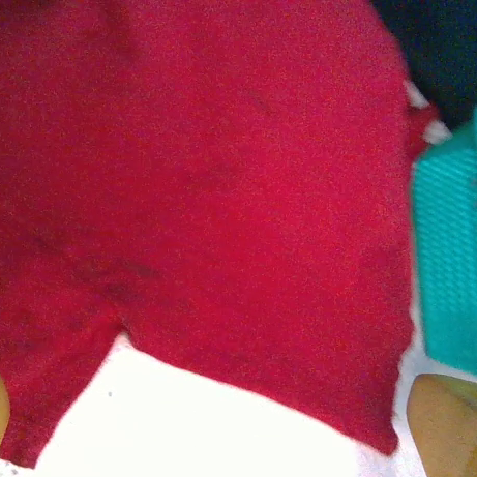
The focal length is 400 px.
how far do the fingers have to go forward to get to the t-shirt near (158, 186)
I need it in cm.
Around 20.8 centimetres forward.
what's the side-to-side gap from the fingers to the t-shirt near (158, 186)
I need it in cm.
3.4 centimetres left or so.
